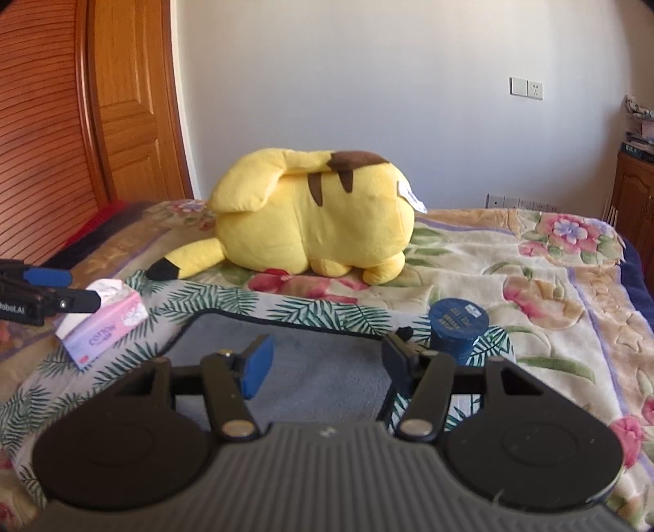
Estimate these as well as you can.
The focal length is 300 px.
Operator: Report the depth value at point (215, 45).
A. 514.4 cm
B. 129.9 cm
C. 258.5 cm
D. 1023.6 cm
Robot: B.
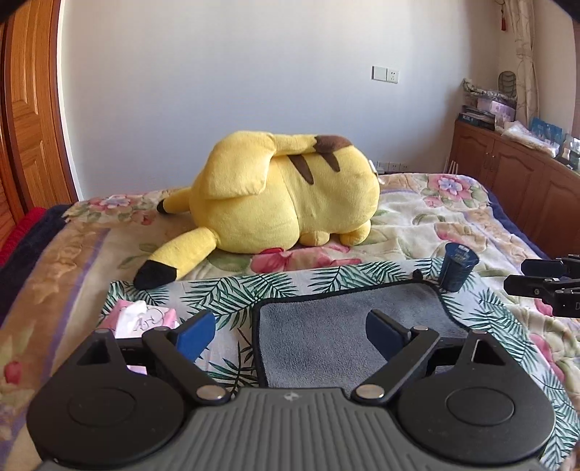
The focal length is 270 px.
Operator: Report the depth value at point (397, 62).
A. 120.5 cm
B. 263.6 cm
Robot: A.
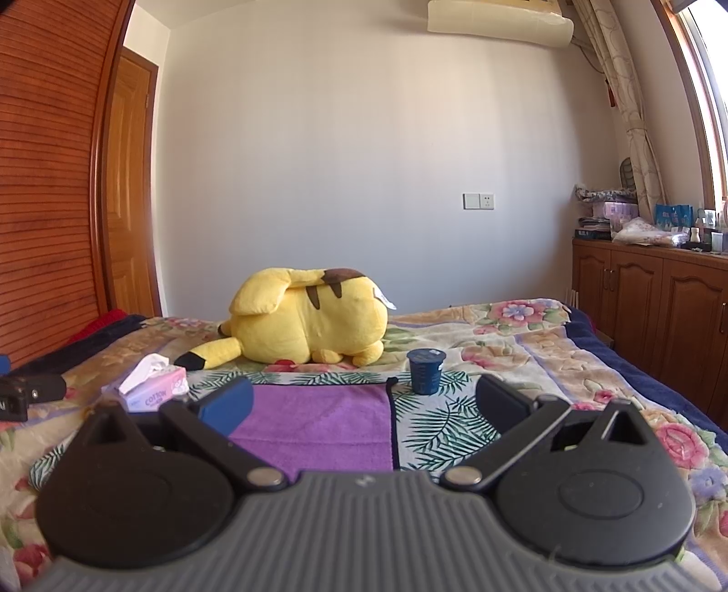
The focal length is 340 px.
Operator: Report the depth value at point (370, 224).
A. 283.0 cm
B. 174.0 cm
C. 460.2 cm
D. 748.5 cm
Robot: B.
